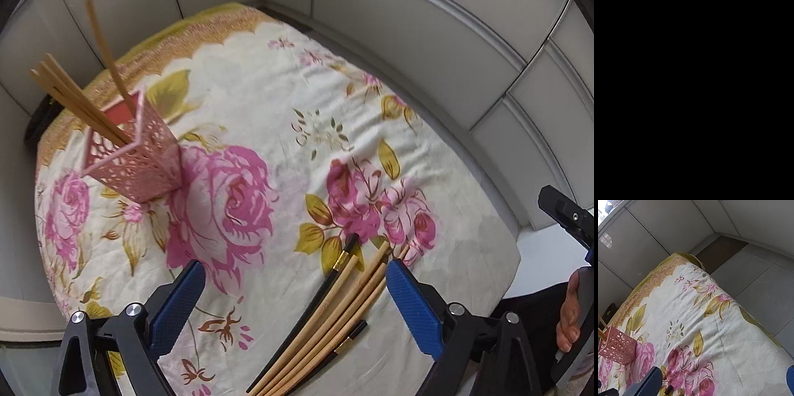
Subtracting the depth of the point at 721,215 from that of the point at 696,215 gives 22.7 centimeters.
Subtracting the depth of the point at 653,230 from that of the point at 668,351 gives -74.0 centimeters.
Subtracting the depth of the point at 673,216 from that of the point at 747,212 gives -42.5 centimeters.
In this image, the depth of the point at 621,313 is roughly 65.9 centimeters.
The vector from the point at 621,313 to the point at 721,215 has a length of 80.2 centimeters.
